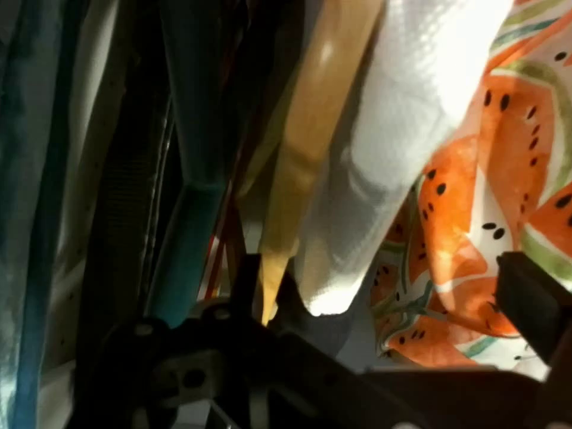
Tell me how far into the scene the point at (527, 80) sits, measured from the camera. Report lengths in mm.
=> approx. 218 mm
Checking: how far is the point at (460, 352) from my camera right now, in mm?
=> approx. 235 mm
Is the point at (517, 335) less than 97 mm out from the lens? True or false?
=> false
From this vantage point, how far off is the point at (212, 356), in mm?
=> approx. 111 mm
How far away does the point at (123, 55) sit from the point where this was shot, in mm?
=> approx. 314 mm
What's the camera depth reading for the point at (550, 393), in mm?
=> approx. 76 mm
